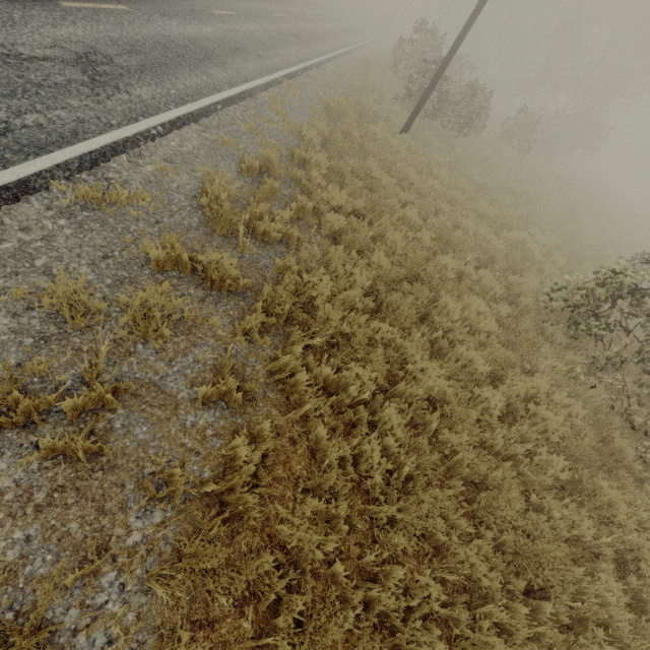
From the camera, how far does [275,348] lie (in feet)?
13.8

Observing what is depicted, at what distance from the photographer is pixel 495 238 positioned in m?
9.38

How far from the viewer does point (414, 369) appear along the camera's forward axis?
4.61 m

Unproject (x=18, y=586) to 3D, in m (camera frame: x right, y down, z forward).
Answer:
(-1.96, 1.67, 2.08)

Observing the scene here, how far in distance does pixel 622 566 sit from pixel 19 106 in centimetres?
1042

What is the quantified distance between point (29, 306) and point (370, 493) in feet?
13.1

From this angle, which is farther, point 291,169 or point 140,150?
point 291,169

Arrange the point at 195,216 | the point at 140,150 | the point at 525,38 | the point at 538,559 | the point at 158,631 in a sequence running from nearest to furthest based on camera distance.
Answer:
the point at 158,631
the point at 538,559
the point at 195,216
the point at 140,150
the point at 525,38

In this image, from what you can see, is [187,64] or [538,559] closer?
[538,559]

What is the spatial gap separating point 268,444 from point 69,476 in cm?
157

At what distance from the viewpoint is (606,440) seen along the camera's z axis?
562 cm

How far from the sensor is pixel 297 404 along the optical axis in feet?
12.7

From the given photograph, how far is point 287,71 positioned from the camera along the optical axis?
12094 millimetres

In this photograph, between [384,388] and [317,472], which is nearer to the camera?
[317,472]

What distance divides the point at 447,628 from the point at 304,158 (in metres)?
8.68

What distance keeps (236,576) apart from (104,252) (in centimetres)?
375

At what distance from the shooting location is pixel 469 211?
1020cm

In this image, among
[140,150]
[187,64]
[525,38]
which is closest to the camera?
[140,150]

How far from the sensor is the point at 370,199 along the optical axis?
25.1ft

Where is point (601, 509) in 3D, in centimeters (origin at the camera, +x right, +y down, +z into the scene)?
(396, 263, 464)

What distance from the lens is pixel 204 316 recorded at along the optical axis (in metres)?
3.96
